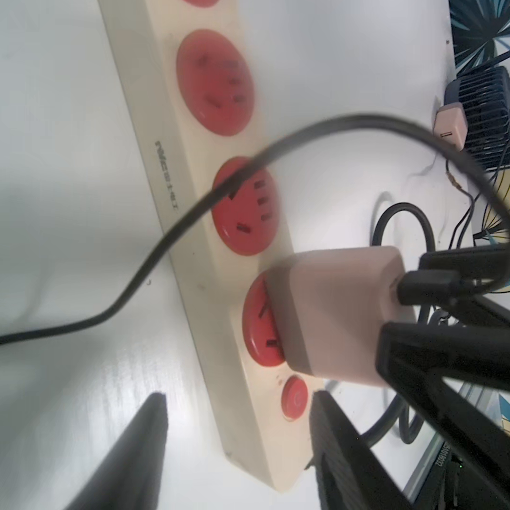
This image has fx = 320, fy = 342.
Operator: Which side of the fingers is the red button at (294, 398) on, and how far over?
Robot: Right by 24 millimeters.
Operator: How much further along its pointing direction must the tool tip go to reach the level of the red button at (294, 398)?
Robot: 28 millimeters.
